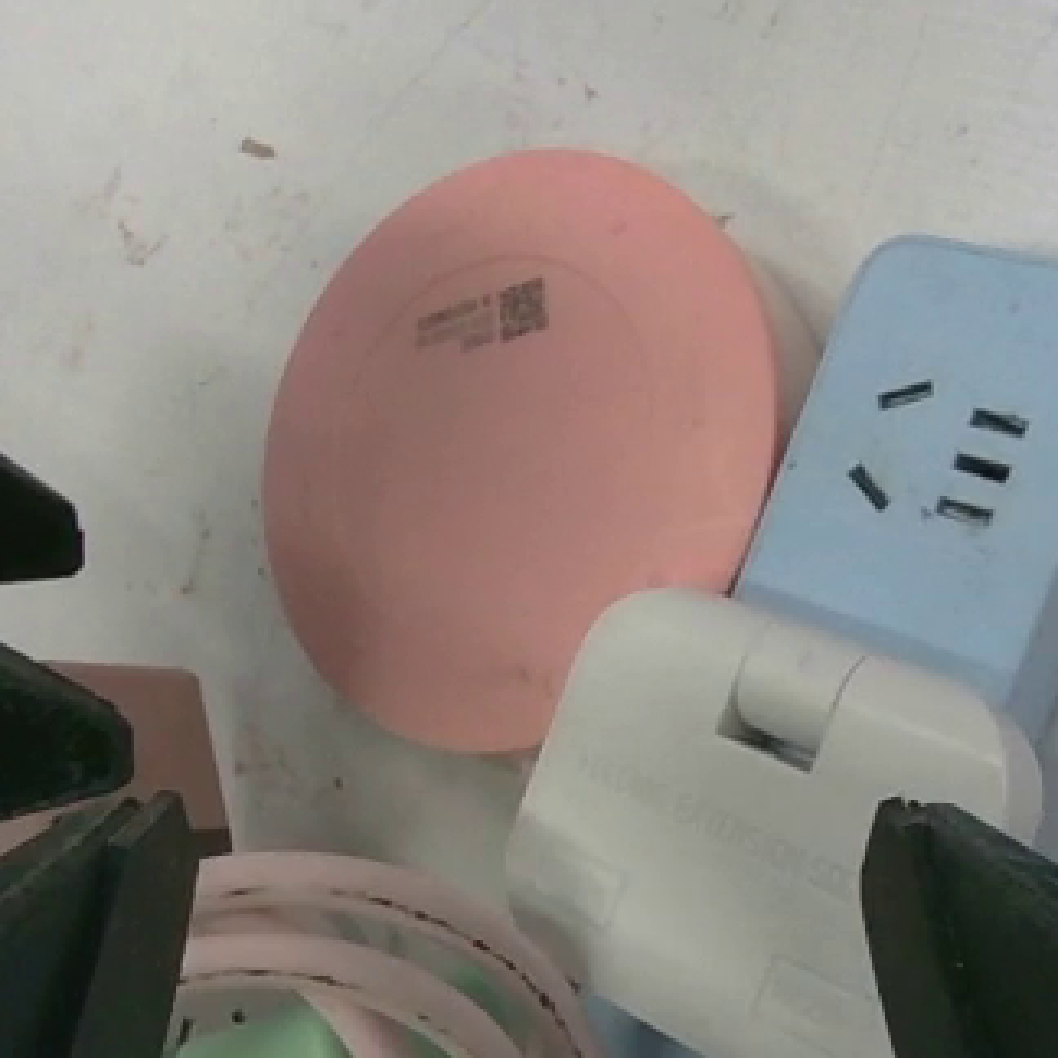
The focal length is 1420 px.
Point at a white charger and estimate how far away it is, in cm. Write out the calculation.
Location: (739, 726)
Opposite edges: (650, 1025), (858, 647)
Apparent size = √((858 - 650)² + (1025 - 647)²) = 431 px
Real size ≈ 5.6 cm
Distance = focal length × real size / apparent size = 1420 × 5.6 / 431 = 18.5 cm
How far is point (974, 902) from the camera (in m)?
0.115
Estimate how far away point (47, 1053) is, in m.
0.109
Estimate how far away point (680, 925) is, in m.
0.186
